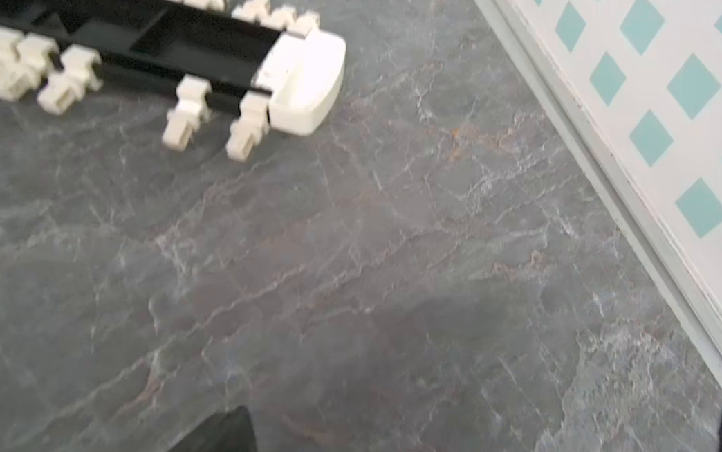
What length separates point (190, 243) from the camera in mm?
219

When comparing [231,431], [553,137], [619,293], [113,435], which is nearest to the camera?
[231,431]

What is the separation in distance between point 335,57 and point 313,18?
3.3cm

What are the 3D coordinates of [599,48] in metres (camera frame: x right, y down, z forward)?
(0.188, -0.132, 0.329)

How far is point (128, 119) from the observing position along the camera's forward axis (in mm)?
248

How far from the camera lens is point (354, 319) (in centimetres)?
20.9

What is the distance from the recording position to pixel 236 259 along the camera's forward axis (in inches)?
8.56

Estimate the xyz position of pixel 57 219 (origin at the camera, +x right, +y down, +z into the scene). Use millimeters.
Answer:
(-116, -4, 219)

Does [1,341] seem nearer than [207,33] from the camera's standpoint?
Yes

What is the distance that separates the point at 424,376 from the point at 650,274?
15.1 centimetres

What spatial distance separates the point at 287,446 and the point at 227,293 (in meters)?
0.061

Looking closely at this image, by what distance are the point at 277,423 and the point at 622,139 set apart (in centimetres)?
29.3

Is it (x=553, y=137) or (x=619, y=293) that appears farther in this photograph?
(x=553, y=137)

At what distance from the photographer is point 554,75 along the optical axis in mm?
361

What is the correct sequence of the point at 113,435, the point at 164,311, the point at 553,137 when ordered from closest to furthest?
the point at 113,435 < the point at 164,311 < the point at 553,137

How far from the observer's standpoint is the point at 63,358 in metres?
0.193

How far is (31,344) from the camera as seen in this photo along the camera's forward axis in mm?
194

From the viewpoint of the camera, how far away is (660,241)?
0.279 meters

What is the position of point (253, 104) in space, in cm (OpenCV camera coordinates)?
(-4.2, -4.8, 20.6)

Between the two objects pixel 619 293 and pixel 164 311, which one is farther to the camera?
pixel 619 293

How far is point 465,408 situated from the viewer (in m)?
0.194

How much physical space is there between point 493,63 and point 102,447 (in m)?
0.282

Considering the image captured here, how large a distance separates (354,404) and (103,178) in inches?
5.54
